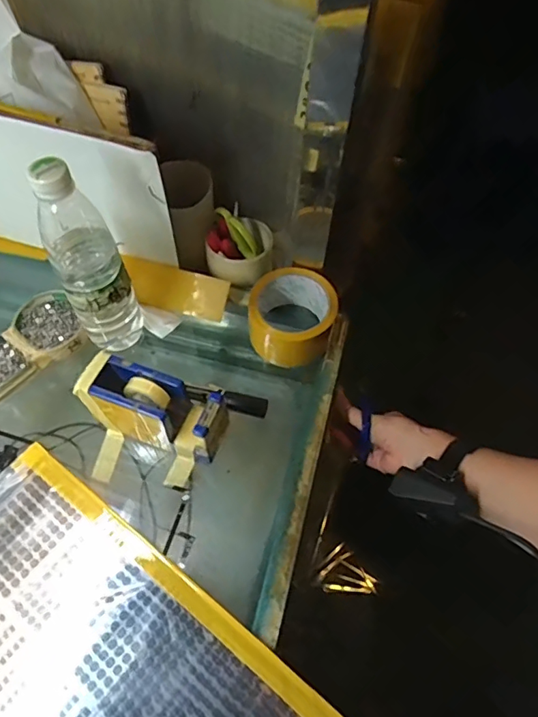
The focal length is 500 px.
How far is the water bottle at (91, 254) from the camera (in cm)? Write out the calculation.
Edges: (37, 159), (127, 349)
Actual size ≈ 20.6 cm
Size in pixels = √((127 - 37)² + (349 - 159)²) = 210 px
Depth = focal length · actual size / size in pixels = 500 · 20.6 / 210 = 49.0 cm
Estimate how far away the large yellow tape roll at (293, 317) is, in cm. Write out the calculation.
Edges: (293, 266), (293, 368)
Actual size ≈ 11.5 cm
Size in pixels = 368 - 266 = 102 px
Depth = focal length · actual size / size in pixels = 500 · 11.5 / 102 = 56.4 cm
